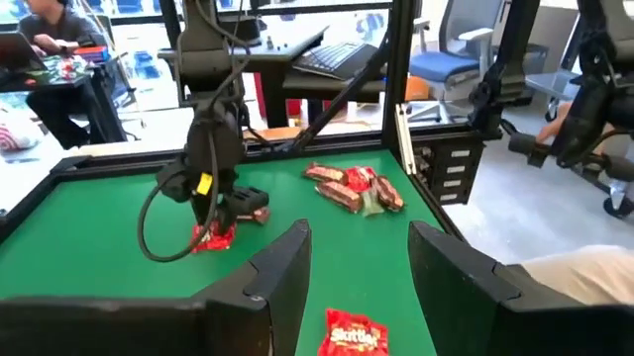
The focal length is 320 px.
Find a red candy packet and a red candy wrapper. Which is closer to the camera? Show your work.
Red candy packet: at (360, 174), depth ≈ 63.0 cm
Red candy wrapper: at (355, 335), depth ≈ 35.7 cm
Comparison: 35.7 < 63.0
Answer: red candy wrapper
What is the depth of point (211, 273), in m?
0.454
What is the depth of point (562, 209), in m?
1.813
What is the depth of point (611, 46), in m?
0.464
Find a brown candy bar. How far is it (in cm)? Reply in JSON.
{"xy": [331, 189], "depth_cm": 59.0}
